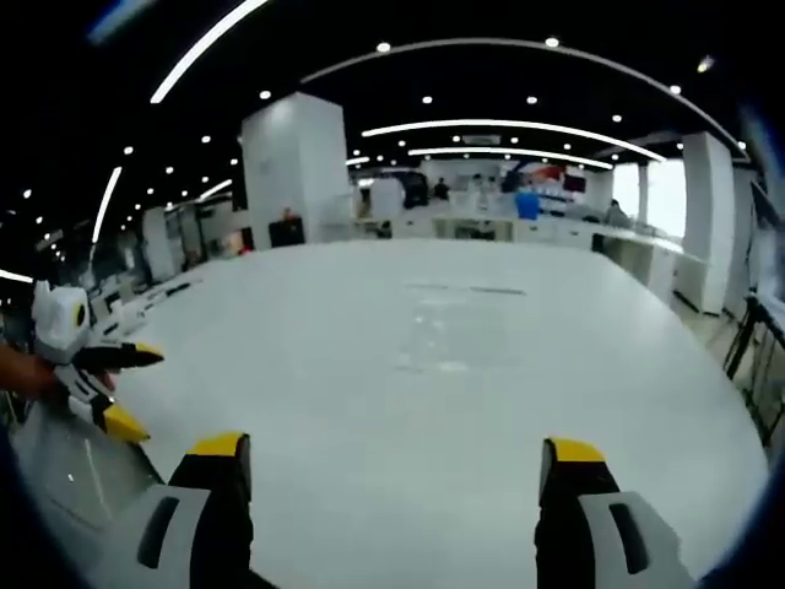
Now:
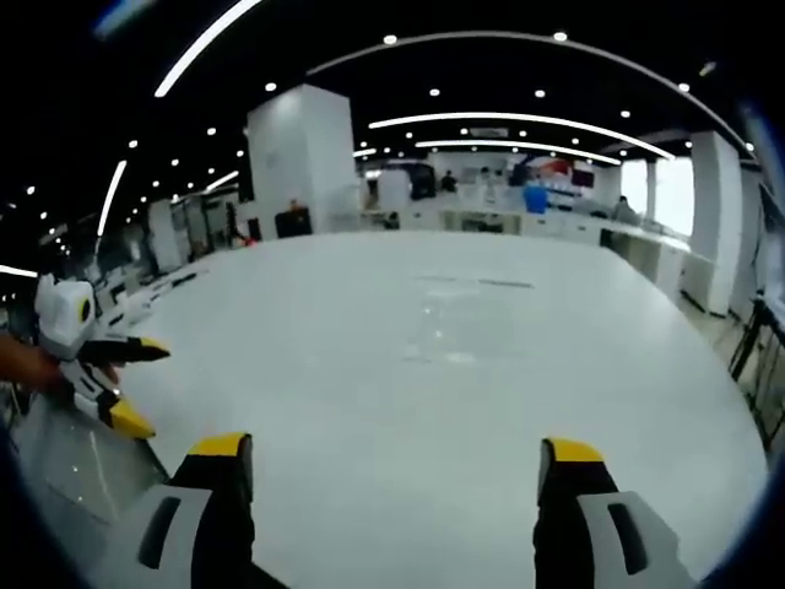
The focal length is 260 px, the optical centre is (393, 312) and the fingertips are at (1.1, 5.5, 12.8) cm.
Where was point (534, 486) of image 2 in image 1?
[534, 487]
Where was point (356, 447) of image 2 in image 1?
[349, 453]
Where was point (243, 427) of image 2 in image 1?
[240, 428]
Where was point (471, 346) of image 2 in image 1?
[464, 354]
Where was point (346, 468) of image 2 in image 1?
[340, 474]
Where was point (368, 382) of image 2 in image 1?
[361, 390]
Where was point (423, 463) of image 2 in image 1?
[417, 469]
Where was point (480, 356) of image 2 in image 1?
[472, 364]
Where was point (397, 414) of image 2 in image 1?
[390, 422]
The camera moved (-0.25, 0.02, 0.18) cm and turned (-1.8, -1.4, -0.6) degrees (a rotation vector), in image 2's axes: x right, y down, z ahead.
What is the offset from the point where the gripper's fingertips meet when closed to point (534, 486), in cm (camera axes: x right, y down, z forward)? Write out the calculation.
In image 1: (534, 487)
Lens distortion: too large to triangulate
Depth by eye ≈ 15.2 cm
Right of the camera ≈ 11.4 cm
Down from the camera ≈ 14.1 cm
From the fingertips = (right, down, depth) - fingertips = (11.4, 14.1, 15.2) - (1.1, 5.5, 12.8) = (10.3, 8.6, 2.4) cm
Would the fingertips close on that exact spot? no
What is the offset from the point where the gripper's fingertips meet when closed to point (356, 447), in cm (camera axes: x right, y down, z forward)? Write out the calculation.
In image 1: (349, 453)
Lens distortion: too large to triangulate
Depth by eye ≈ 21.2 cm
Right of the camera ≈ -3.4 cm
Down from the camera ≈ 12.3 cm
From the fingertips = (right, down, depth) - fingertips = (-3.4, 12.3, 21.2) - (1.1, 5.5, 12.8) = (-4.5, 6.8, 8.4) cm
Would the fingertips close on that exact spot? no
